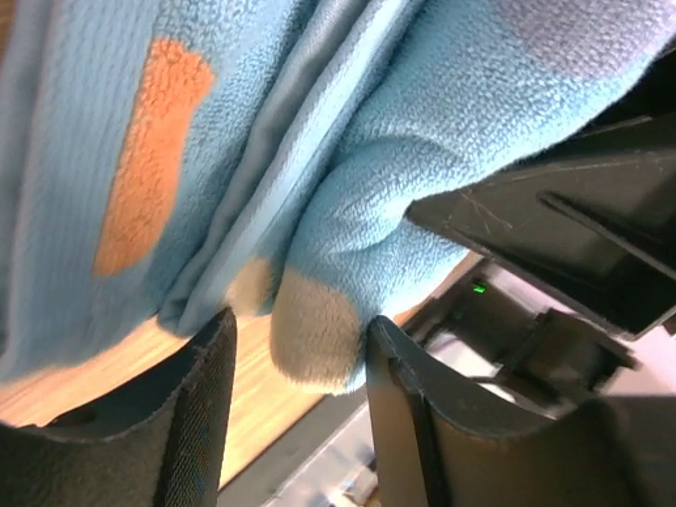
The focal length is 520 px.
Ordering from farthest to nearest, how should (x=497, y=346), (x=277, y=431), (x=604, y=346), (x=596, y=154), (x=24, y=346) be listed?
(x=497, y=346) → (x=604, y=346) → (x=277, y=431) → (x=596, y=154) → (x=24, y=346)

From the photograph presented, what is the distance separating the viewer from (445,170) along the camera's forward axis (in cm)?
12.1

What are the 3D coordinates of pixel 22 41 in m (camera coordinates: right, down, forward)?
(-0.045, -0.030, 0.071)

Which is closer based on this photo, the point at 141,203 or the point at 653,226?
the point at 141,203

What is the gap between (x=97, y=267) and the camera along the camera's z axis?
0.347ft

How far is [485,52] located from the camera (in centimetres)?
10.6

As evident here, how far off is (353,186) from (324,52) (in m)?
0.032

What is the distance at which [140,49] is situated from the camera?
79mm

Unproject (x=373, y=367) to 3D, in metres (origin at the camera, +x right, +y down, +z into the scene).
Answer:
(0.008, 0.028, 0.124)

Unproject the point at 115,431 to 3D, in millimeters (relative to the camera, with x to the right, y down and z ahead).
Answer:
(-26, 21, 58)

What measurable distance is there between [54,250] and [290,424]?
11.04 inches

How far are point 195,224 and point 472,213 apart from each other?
73 millimetres

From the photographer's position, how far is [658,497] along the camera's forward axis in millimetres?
32

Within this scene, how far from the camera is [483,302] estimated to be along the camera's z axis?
47.5 centimetres

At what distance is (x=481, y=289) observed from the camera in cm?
48.4

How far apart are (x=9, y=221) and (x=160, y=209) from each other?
3.0 cm

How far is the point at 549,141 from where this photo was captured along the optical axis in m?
0.117

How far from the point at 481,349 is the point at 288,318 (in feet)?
1.182

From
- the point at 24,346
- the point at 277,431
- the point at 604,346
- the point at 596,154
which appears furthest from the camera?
the point at 604,346

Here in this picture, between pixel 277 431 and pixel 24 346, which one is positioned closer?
pixel 24 346

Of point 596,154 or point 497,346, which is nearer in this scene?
point 596,154

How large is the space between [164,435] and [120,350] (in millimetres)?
83

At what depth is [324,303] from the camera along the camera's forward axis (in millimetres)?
142
